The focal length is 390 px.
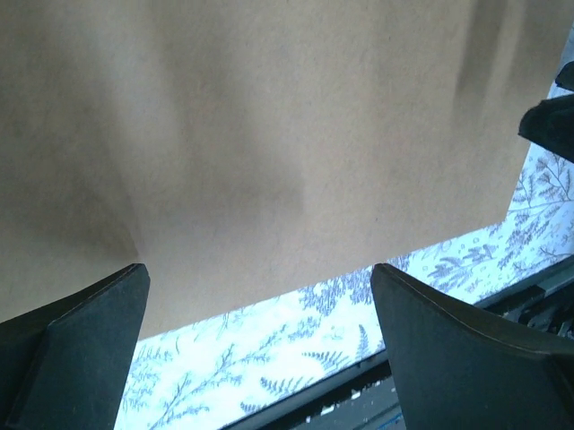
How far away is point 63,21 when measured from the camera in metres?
0.108

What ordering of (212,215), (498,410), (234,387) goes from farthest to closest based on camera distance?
(234,387), (212,215), (498,410)

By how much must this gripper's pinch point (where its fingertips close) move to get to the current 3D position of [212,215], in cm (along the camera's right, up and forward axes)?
(-2.2, 2.0, 1.2)

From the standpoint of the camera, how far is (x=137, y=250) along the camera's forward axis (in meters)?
0.150

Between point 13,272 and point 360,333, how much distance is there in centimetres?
20.0

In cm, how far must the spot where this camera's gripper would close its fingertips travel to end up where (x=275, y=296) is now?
5.8

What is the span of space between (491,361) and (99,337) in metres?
0.094

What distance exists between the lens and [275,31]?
141 mm

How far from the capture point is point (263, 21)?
13.7cm

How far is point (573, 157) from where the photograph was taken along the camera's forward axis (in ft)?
0.542

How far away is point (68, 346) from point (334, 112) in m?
0.133

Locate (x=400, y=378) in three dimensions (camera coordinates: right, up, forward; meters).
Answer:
(0.035, -0.051, 0.120)

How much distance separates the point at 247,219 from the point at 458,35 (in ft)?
0.435

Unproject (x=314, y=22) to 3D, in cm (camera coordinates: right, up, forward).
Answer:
(1.0, 7.3, 14.7)

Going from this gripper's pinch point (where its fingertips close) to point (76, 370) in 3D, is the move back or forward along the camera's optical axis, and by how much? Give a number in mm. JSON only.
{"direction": "back", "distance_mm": 60}

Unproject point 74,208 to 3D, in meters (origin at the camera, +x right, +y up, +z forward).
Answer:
(-0.075, 0.002, 0.132)

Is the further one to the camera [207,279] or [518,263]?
[518,263]

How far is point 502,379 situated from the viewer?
70mm

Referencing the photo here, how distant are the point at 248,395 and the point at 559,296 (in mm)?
328

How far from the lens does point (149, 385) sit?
0.185 meters

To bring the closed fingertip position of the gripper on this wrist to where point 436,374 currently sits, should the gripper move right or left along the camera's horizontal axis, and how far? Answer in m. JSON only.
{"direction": "right", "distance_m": 0.047}

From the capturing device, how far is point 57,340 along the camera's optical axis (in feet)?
0.265

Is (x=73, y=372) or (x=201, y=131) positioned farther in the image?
(x=201, y=131)

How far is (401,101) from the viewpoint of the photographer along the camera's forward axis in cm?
18.6

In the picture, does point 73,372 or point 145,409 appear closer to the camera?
point 73,372

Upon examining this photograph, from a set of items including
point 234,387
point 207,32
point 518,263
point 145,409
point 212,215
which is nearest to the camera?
point 207,32

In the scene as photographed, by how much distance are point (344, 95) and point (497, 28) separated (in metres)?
0.094
